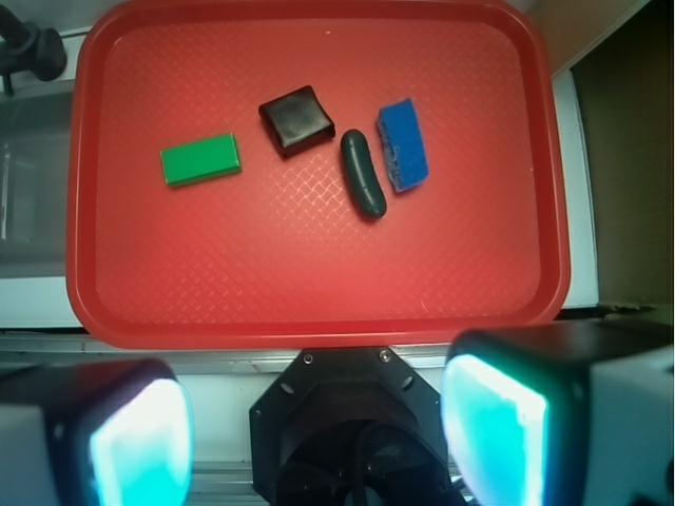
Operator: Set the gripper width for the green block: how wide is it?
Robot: 1.3 inches
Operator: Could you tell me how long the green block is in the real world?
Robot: 2.4 inches
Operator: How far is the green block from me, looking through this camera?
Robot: 11.0 inches
